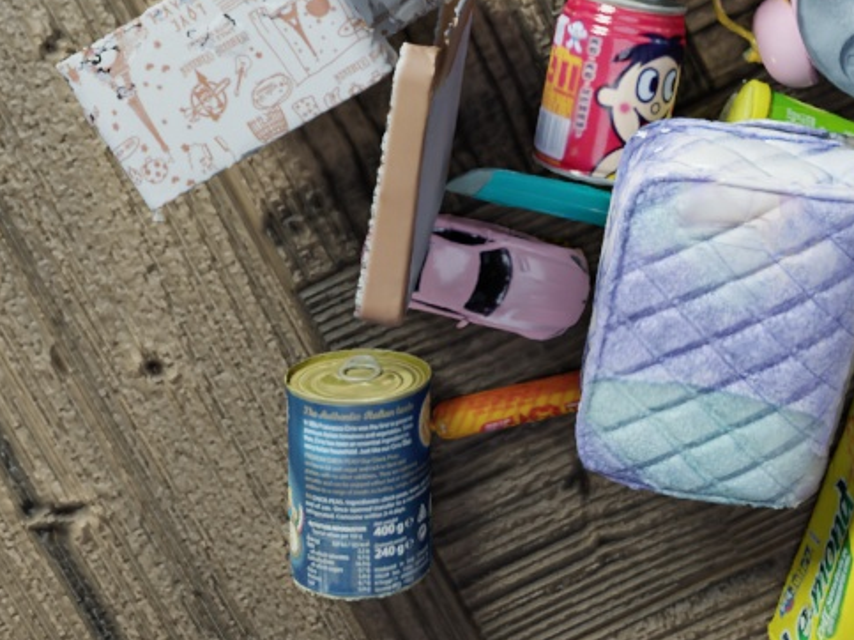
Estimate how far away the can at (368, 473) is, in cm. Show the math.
Endpoints: (357, 349), (360, 600)
Real size: about 13.1 cm
Size in the image = sqrt((360 - 357)^2 + (600 - 349)^2) = 251 px
Focal length: about 1620 px
Distance = focal length * real size / size in the image = 1620 * 13.1 / 251 = 84.5 cm
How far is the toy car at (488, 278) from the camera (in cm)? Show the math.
Endpoints: (423, 260), (588, 301)
Real size: about 9.0 cm
Size in the image = sqrt((588 - 423)^2 + (301 - 260)^2) = 170 px
Distance = focal length * real size / size in the image = 1620 * 9.0 / 170 = 85.8 cm
